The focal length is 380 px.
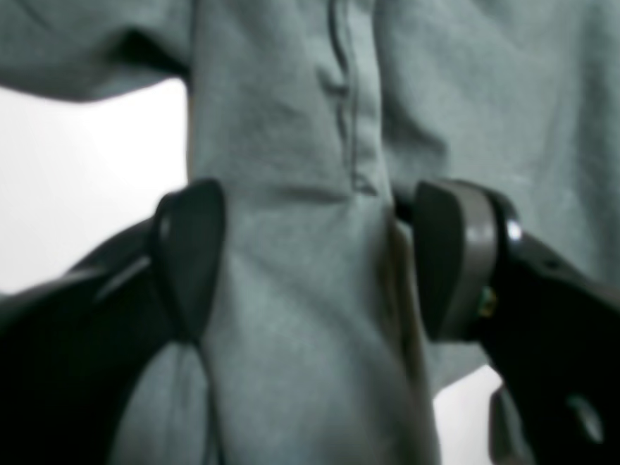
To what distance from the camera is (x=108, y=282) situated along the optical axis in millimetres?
70

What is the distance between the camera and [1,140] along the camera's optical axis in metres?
0.091

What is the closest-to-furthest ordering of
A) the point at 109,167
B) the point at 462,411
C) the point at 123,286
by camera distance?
1. the point at 123,286
2. the point at 109,167
3. the point at 462,411

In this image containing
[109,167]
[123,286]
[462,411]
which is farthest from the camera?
[462,411]

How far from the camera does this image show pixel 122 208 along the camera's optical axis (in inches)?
4.01

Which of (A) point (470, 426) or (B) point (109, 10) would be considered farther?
(A) point (470, 426)

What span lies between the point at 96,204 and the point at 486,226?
0.093 metres

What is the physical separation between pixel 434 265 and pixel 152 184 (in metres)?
0.074

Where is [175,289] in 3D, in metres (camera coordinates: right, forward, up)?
(-0.028, 0.082, -0.012)

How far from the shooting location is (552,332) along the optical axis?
67 millimetres

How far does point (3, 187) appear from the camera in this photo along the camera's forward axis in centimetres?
9.1

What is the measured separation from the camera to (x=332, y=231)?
3.99 inches

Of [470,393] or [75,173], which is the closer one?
[75,173]

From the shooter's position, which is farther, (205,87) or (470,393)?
(470,393)

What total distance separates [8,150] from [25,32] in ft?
0.088

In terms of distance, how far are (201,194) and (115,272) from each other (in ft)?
0.087

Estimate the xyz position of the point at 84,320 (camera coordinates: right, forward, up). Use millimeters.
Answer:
(-38, 65, -15)

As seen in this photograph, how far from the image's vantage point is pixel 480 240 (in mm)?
74

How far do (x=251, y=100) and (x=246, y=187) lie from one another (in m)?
0.022

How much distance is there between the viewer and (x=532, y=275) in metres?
0.070

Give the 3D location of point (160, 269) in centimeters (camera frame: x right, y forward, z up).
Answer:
(-3.0, 7.9, -0.7)

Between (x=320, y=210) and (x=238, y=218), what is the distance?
0.84 inches

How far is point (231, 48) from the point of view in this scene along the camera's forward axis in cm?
9.6
